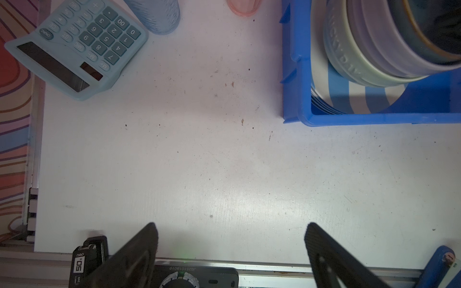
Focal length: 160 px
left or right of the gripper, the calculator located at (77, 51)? left
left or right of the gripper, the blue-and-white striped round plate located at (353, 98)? right
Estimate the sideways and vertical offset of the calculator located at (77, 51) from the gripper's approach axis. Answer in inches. left: 9.0, up: 3.6
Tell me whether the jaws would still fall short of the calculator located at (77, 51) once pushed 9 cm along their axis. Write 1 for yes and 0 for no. 1
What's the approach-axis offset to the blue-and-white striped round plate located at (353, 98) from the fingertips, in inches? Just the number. 7.5
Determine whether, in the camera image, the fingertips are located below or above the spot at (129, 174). below
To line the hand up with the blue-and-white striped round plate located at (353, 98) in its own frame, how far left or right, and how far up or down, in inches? right: 7.6, up: 1.2
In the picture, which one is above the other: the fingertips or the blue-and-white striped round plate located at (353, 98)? the blue-and-white striped round plate located at (353, 98)
